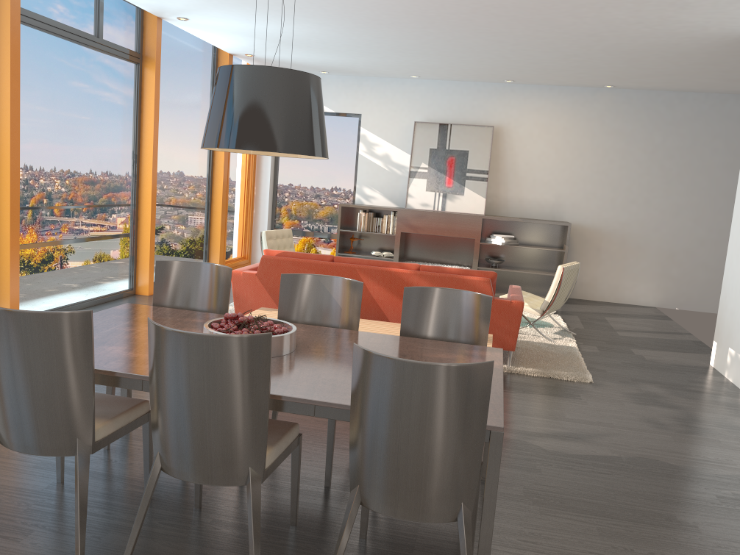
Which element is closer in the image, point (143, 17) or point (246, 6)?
point (246, 6)

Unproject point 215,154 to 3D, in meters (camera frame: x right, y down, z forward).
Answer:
(-2.22, -1.77, 9.32)

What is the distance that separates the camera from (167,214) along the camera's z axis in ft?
27.1

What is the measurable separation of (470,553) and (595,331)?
19.2ft

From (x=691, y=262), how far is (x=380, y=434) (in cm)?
883

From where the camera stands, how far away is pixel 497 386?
2724 mm

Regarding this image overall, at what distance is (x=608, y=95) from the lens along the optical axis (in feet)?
31.3

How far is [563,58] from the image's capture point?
7.73m

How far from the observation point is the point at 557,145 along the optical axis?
9.77 meters

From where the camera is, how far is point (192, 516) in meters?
2.87

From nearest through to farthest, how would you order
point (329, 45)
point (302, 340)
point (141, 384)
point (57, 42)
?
point (141, 384) → point (302, 340) → point (57, 42) → point (329, 45)

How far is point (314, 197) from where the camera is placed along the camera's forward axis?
10.7 m

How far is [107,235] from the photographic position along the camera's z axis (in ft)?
23.1

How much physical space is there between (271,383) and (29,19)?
4.72m

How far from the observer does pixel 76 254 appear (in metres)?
6.57

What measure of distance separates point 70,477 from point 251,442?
135 cm

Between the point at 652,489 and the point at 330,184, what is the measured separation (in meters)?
7.88

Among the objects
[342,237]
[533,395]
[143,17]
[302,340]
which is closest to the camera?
[302,340]

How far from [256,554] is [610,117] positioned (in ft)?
29.2

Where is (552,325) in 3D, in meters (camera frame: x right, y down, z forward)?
(2.11, 0.55, 7.56)

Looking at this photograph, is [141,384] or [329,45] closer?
[141,384]

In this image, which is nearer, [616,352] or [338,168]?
[616,352]

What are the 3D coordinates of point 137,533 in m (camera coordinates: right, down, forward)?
(-0.86, 0.95, 2.42)
